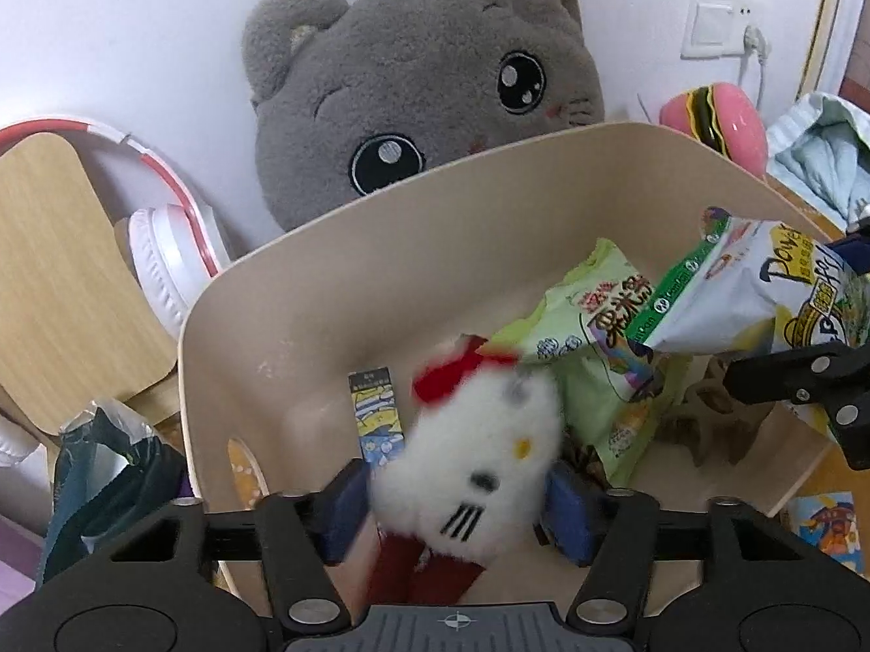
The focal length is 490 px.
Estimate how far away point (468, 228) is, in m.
0.260
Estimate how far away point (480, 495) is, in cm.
12.1
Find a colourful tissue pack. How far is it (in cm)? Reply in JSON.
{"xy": [824, 519], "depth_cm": 20.5}
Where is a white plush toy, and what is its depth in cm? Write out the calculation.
Location: (461, 493)
Endpoints: (396, 459), (536, 520)
Size in the image = √((536 - 396)² + (520 - 459)²) = 153 px
True size ≈ 4.1 cm
Depth = focal length · true size / size in the image = 490 · 4.1 / 153 = 13.1 cm
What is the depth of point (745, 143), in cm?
31.2
